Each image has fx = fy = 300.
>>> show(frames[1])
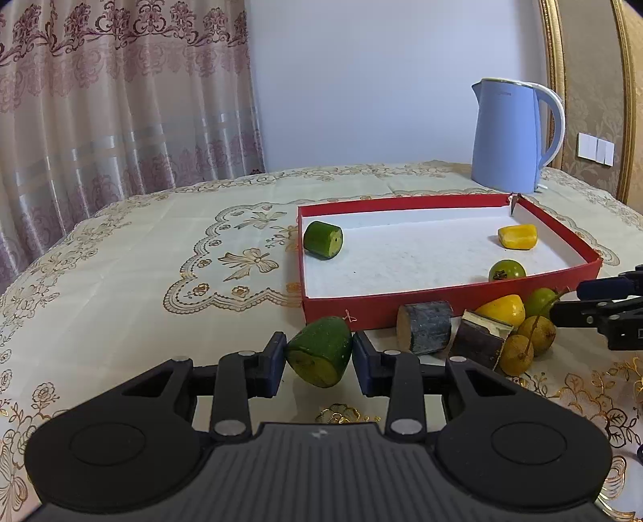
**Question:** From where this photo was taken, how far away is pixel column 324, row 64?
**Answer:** Looks like 41.8 inches.

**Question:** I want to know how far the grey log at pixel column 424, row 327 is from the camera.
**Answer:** 7.0 inches, roughly.

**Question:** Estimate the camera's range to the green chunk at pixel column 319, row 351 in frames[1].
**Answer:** Roughly 5.0 inches from the viewpoint.

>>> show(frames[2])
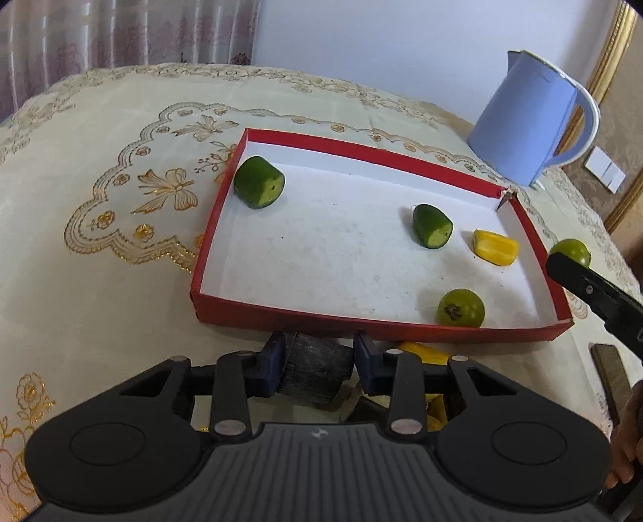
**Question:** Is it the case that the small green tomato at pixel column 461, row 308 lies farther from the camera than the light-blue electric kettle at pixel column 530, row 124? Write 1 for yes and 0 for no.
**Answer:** 0

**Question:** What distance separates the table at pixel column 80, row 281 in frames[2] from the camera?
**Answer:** Its depth is about 6.4 inches.

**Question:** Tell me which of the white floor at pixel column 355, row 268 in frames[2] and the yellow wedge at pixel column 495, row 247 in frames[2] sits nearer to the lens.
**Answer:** Looks like the white floor.

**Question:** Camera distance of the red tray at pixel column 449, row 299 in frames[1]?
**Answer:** That's 8.0 inches.

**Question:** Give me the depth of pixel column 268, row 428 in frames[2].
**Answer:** Roughly 2.4 inches.

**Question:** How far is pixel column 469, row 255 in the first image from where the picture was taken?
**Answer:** Estimated at 11.8 inches.

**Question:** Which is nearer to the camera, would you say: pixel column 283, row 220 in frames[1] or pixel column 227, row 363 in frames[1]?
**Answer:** Pixel column 227, row 363 in frames[1], it seems.

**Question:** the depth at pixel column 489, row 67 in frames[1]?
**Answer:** Its depth is about 31.5 inches.

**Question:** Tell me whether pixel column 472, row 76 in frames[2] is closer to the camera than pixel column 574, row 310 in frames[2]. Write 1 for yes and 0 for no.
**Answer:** 0

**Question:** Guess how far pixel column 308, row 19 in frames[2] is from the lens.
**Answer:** 34.6 inches, roughly.

